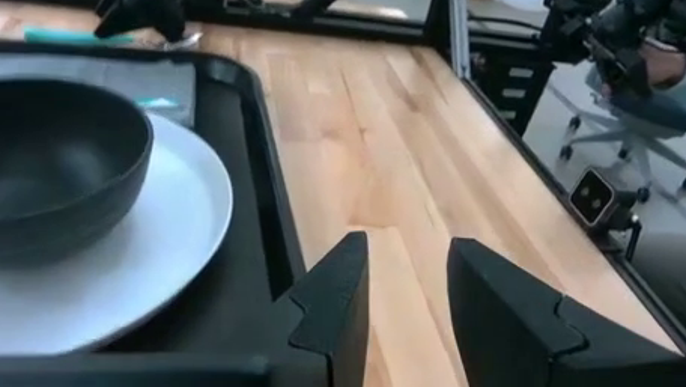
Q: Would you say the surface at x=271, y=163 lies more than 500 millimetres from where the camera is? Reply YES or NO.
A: NO.
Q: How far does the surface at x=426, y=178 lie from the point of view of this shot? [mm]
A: Looking through the camera, the surface at x=426, y=178 is about 404 millimetres away.
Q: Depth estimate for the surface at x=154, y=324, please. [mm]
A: The surface at x=154, y=324 sits 272 millimetres from the camera.
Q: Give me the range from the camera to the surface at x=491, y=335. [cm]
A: Relative to the camera, the surface at x=491, y=335 sits at a depth of 8.0 centimetres.
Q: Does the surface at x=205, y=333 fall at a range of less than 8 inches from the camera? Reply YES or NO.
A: NO.
